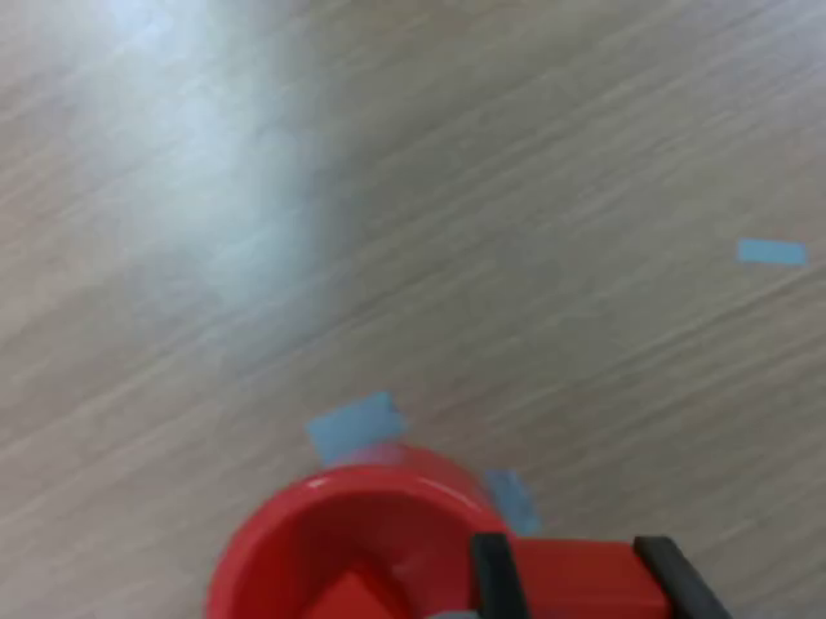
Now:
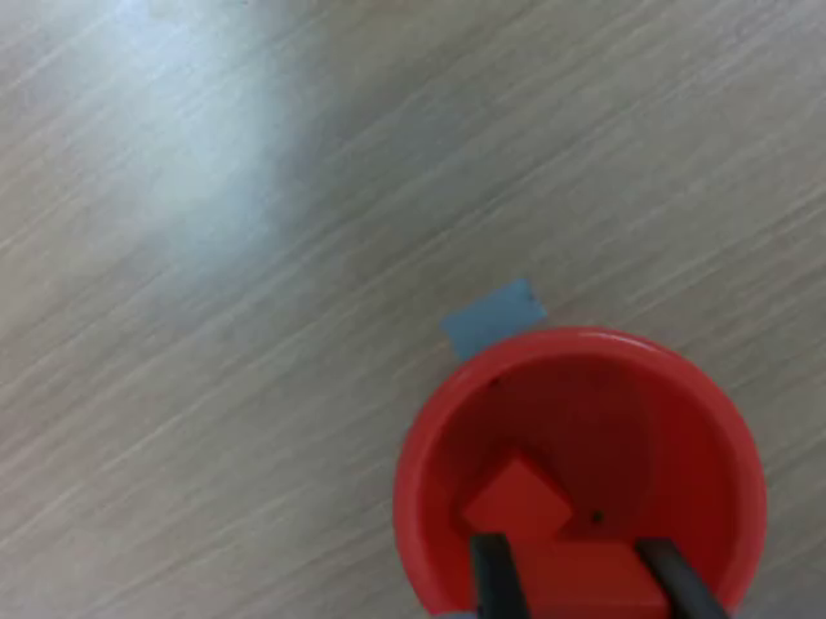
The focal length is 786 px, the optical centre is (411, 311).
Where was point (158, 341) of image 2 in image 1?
[37, 418]
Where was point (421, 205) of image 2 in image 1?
[296, 313]
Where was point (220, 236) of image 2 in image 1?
[105, 325]
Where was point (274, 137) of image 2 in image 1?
[164, 237]
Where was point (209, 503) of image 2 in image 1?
[71, 577]
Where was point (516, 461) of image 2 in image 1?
[352, 575]
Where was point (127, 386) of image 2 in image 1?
[4, 457]
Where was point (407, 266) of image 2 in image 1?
[278, 368]
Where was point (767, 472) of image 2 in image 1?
hidden
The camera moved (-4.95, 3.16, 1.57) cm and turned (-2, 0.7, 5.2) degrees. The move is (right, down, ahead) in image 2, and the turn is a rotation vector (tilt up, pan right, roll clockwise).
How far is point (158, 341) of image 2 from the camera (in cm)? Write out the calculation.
Match in image 1: (37, 418)
Lens distortion: small
With the camera's turn undone = (37, 418) rotated by (2, -0.7, -5.2) degrees = (37, 425)
Disparity in x = 37 - 158 = -121 px
Pixels from centre = 37 - 411 = -374 px
Depth = (focal length × move right - pixels from centre × move ahead) / disparity = (786 × (-4.95) - (-374) × 1.57) / (-121) = (-3890.7 - (-587.18)) / (-121) = -3303.52 / (-121) = 27.3 cm
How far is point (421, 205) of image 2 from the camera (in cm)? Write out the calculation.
Match in image 1: (296, 313)
Lens distortion: small
With the camera's turn undone = (296, 313) rotated by (2, -0.7, -5.2) degrees = (286, 296)
Disparity in x = 286 - 421 = -135 px
Pixels from centre = 286 - 411 = -125 px
Depth = (focal length × move right - pixels from centre × move ahead) / disparity = (786 × (-4.95) - (-125) × 1.57) / (-135) = (-3890.7 - (-196.25)) / (-135) = -3694.45 / (-135) = 27.4 cm
